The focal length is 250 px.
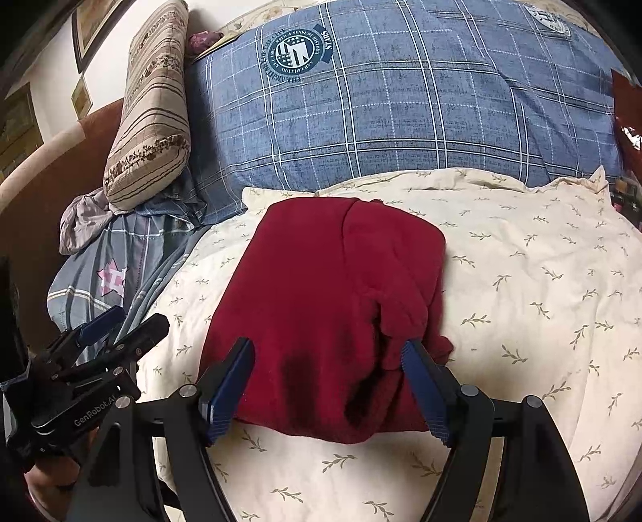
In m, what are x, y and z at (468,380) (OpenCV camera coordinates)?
(0.107, 0.080, 0.146)

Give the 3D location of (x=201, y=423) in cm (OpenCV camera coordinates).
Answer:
(-4.0, 4.9, 6.2)

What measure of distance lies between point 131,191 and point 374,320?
1.913 feet

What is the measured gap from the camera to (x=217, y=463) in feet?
0.504

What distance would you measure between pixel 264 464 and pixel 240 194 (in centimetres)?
51.4

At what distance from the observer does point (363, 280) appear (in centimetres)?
18.0

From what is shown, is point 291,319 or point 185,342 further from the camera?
point 185,342

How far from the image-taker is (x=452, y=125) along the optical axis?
0.318m

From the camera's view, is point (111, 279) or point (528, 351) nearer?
point (528, 351)

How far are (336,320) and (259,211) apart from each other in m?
0.364

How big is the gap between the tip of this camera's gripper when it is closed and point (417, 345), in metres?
0.050

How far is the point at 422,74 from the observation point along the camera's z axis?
29.5cm

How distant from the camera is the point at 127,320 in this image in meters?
0.329

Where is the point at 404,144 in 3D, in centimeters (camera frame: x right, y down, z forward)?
(13.8, -21.8, 36.4)

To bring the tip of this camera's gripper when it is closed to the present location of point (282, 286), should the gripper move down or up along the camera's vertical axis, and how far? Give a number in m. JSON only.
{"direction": "up", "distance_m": 0.025}

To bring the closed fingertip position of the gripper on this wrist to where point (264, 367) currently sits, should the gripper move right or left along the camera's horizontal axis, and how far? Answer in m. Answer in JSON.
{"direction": "left", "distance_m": 0.040}

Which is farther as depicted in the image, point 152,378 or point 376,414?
point 152,378

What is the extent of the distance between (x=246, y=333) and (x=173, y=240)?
460mm

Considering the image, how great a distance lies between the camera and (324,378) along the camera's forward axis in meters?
0.133

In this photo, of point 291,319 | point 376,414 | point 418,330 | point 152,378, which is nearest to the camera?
point 376,414

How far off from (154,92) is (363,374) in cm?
59.7

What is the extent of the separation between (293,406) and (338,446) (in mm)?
65

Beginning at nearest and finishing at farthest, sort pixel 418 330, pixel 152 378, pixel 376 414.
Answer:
pixel 376 414 → pixel 418 330 → pixel 152 378

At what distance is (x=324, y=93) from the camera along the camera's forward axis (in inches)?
14.65

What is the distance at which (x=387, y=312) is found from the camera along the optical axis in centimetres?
15.0

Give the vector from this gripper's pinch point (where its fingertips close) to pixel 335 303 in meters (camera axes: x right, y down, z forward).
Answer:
(0.007, -0.014, 0.047)

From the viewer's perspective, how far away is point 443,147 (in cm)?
34.1
